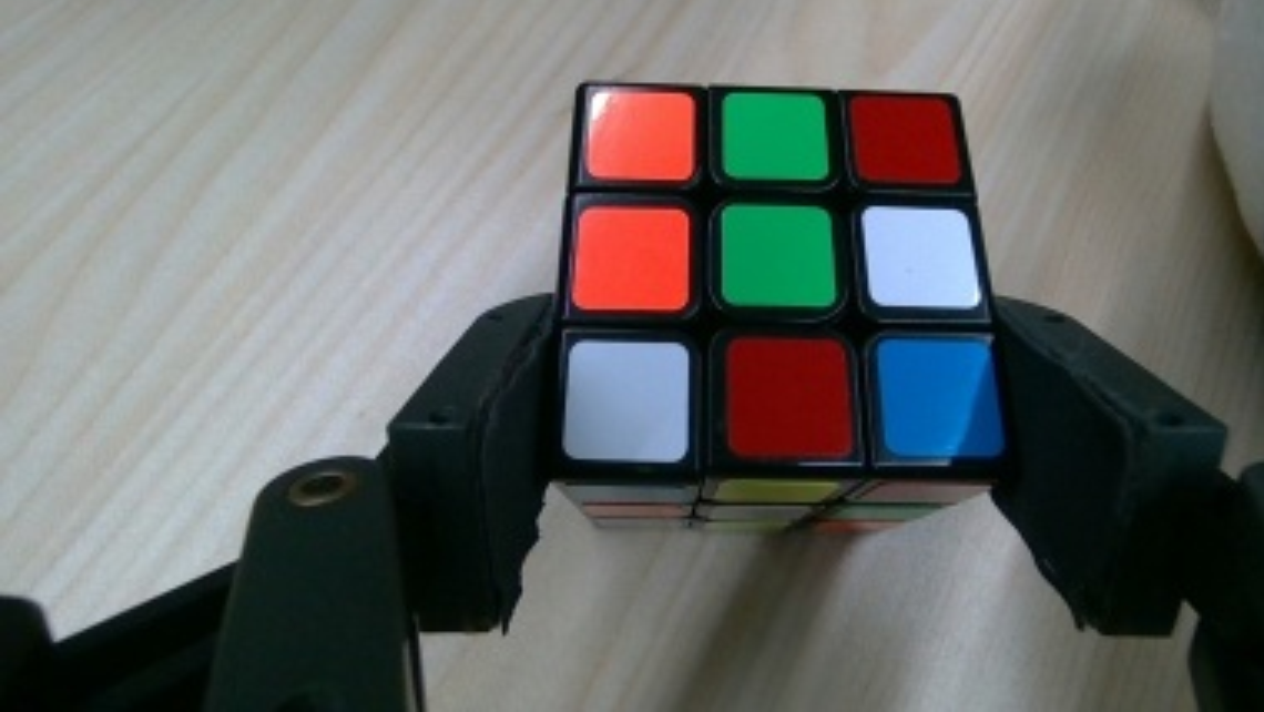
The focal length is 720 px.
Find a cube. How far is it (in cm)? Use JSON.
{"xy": [776, 287], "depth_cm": 9.0}
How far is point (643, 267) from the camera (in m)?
0.091
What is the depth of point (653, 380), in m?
0.085
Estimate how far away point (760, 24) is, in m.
0.183
